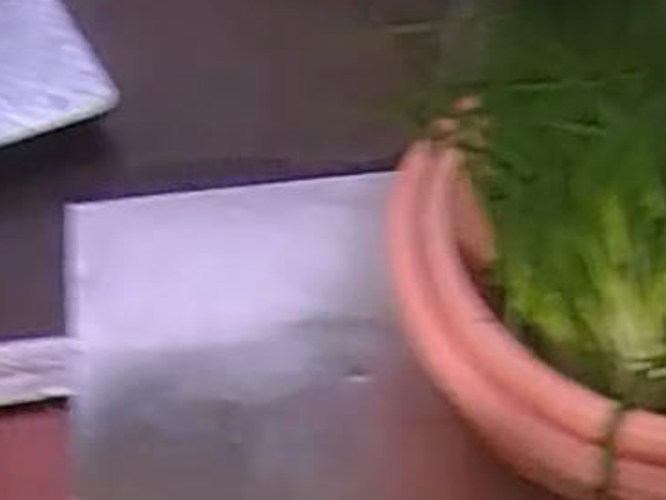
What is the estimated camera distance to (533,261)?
0.620m

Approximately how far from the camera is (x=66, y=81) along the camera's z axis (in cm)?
234.3

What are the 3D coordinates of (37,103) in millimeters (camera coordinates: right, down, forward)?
(-593, -295, 2161)

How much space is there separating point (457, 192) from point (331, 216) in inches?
5.36

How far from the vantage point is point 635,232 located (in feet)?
1.944

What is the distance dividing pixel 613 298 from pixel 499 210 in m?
0.081

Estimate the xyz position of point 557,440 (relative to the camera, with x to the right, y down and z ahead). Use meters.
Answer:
(0.106, 0.090, 0.511)

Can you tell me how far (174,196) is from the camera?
0.745 metres

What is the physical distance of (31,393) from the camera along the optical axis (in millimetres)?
1614

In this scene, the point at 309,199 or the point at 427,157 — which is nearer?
the point at 427,157

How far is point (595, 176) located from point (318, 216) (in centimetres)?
21.8

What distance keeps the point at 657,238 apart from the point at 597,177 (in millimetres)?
47

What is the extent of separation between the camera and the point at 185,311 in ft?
2.566

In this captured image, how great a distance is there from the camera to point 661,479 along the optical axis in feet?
1.619

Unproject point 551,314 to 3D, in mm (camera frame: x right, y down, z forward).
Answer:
(121, 36, 595)

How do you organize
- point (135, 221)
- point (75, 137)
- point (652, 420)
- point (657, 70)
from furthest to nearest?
point (75, 137), point (135, 221), point (657, 70), point (652, 420)

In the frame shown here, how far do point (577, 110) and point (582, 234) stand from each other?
72 mm

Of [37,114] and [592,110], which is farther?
[37,114]

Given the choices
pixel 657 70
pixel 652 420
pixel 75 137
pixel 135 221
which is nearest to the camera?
pixel 652 420

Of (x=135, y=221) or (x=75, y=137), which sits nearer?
(x=135, y=221)

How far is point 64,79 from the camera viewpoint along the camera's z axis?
236.4cm

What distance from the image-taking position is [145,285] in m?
0.768

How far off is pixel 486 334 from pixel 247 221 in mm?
273
